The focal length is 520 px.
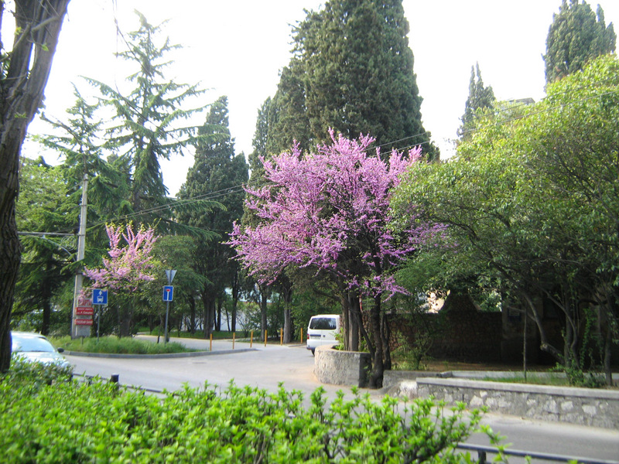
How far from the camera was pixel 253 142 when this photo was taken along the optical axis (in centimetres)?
3706

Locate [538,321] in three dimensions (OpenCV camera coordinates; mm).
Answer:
(4818, 1883, 10914)

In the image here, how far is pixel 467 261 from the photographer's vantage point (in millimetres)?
10844

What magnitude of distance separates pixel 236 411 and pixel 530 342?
1568 centimetres

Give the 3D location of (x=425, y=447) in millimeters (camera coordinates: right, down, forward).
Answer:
(690, 1286, 3090)

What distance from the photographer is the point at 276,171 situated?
14.6 metres

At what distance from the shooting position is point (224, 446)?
3010 mm

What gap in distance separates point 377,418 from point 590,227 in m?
6.71

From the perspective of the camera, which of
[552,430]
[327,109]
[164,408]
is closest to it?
[164,408]

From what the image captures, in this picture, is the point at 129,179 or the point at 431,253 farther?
the point at 129,179

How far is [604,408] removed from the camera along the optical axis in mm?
8516

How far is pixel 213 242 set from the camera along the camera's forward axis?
37750mm

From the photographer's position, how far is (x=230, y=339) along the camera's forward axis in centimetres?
3819

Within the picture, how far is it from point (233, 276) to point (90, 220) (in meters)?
11.2

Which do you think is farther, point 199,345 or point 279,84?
point 199,345

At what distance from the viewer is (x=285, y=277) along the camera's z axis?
94.5 feet

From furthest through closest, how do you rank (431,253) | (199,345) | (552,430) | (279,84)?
(199,345) → (279,84) → (431,253) → (552,430)

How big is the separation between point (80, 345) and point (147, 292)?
431 centimetres

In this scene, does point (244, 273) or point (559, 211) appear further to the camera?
point (244, 273)

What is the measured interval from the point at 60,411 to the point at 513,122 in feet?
33.1

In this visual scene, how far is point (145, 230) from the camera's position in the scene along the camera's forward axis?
1147 inches

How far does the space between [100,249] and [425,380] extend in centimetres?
2127

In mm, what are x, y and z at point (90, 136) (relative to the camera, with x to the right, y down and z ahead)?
(-3885, -1692, 9172)
